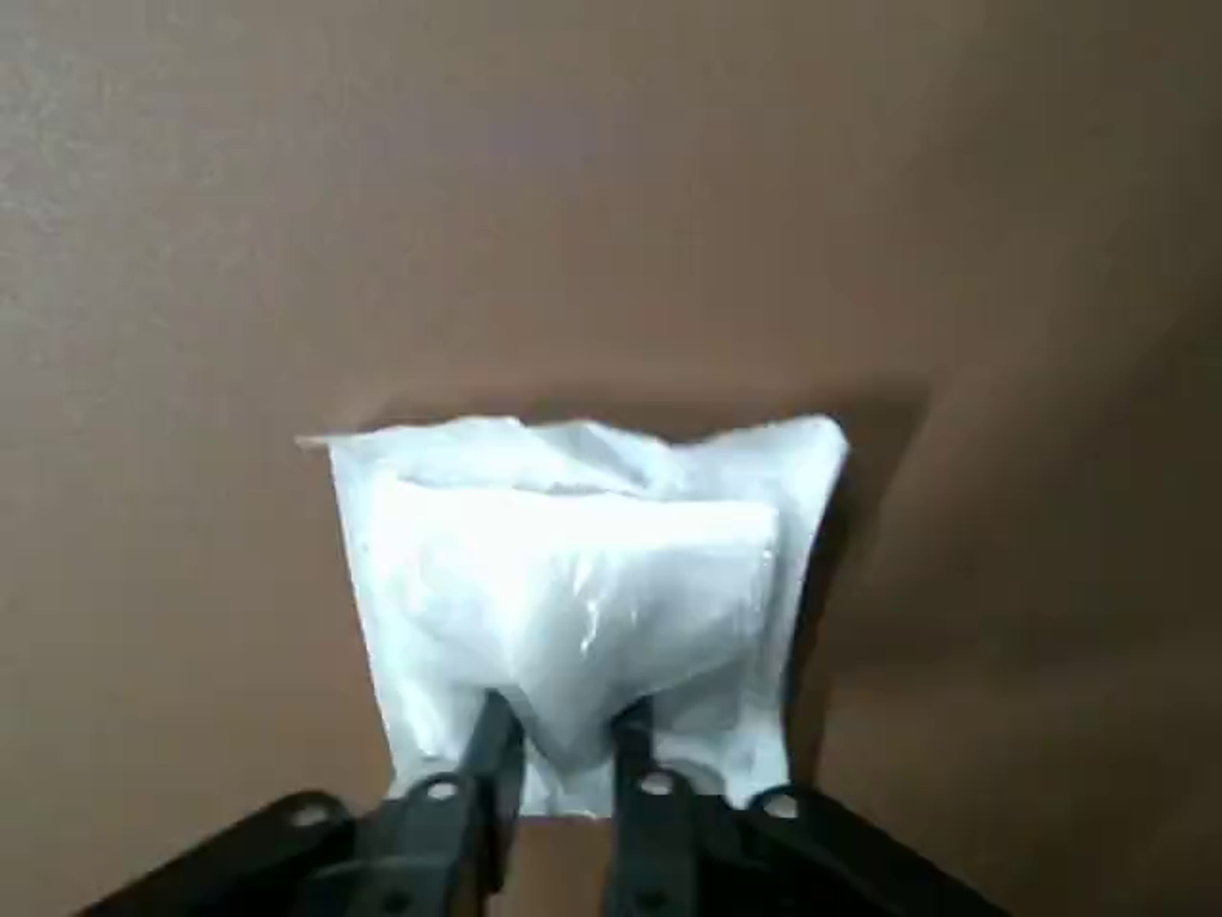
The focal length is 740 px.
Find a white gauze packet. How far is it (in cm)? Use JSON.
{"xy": [583, 568], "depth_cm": 12.0}
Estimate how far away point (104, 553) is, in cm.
14.4
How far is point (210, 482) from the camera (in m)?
0.137
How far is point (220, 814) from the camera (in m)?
0.181
